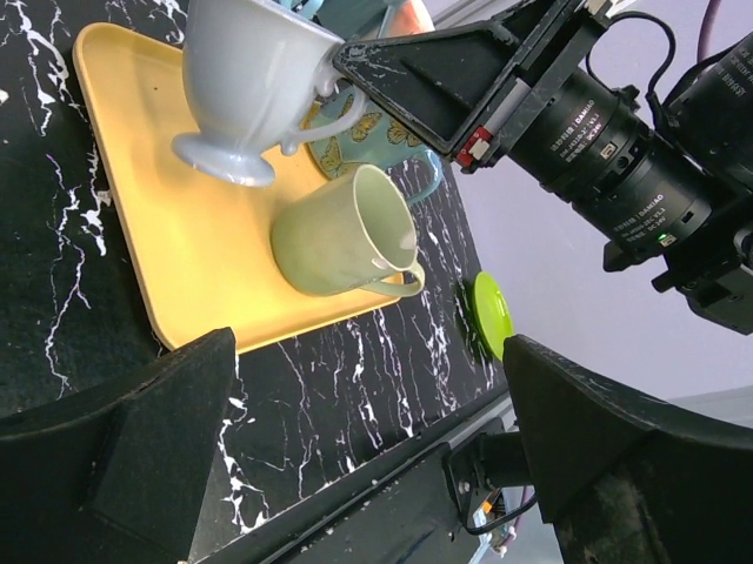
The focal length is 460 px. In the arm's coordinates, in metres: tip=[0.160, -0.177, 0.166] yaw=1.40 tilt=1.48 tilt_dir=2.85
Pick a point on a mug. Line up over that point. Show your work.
Mug: at (253, 82)
Going straight down, the gripper lands at: (110, 419)
Gap right in the image ≈ -0.029 m, ignoring height (the point only appears right of the landing spot because of the viewpoint)
Gap up in the image ≈ 0.153 m
Image right, in the arm's axes = (cos(yaw), sin(yaw)) = (cos(1.40), sin(1.40)) = (0.170, 0.985)
Image up, in the arm's axes = (-sin(yaw), cos(yaw)) = (-0.985, 0.170)
Move = gap right × image right + gap up × image up = -0.029 × (0.170, 0.985) + 0.153 × (-0.985, 0.170) = (-0.156, -0.003) m
Target = tip + move = (0.160, -0.177) + (-0.156, -0.003) = (0.004, -0.180) m
Distance to move = √((-0.156)² + (-0.003)²) = 0.156 m
Already lined up (within 0.02 m)? 0.156 ≥ 0.02, so no
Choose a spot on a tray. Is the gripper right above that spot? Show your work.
Tray: at (177, 235)
Going straight down, the gripper lands at: (110, 419)
Gap right in the image ≈ 0.005 m
Gap up in the image ≈ 0.120 m
Image right, in the arm's axes = (cos(yaw), sin(yaw)) = (cos(1.40), sin(1.40)) = (0.170, 0.985)
Image up, in the arm's axes = (-sin(yaw), cos(yaw)) = (-0.985, 0.170)
Move = gap right × image right + gap up × image up = 0.005 × (0.170, 0.985) + 0.120 × (-0.985, 0.170) = (-0.117, 0.025) m
Target = tip + move = (0.160, -0.177) + (-0.117, 0.025) = (0.043, -0.152) m
Distance to move = √((-0.117)² + 0.025²) = 0.120 m
Lined up (within 0.02 m)? 0.120 ≥ 0.02, so no
